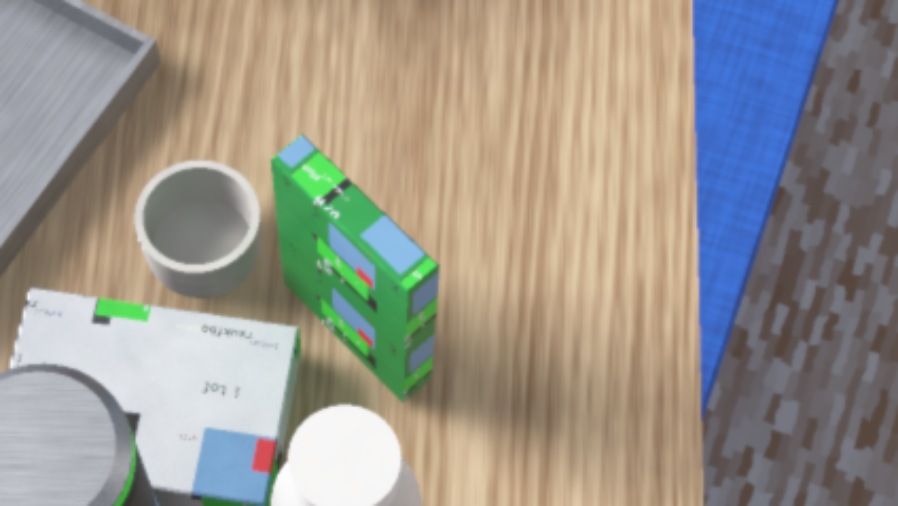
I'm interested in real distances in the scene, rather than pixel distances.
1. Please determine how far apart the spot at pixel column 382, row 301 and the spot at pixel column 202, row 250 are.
10.8 centimetres.
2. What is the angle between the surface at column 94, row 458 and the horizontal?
0 deg.
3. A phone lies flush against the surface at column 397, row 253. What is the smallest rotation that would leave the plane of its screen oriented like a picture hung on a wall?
90 deg.
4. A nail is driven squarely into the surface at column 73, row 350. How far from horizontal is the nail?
90 deg.
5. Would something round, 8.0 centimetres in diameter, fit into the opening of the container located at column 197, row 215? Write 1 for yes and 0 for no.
0
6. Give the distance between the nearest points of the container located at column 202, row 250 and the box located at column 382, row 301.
1.2 centimetres.
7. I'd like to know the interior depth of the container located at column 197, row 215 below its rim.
2.4 centimetres.
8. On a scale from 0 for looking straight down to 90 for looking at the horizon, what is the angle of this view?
25 deg.
